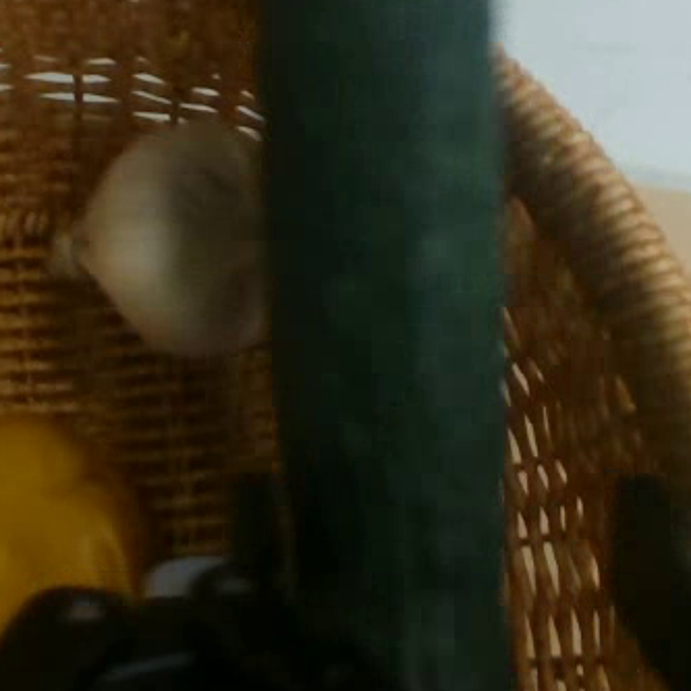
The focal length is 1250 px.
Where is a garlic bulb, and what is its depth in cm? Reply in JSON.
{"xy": [175, 237], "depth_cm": 23.5}
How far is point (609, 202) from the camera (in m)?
0.198
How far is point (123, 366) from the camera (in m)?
0.276
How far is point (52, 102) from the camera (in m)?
0.260
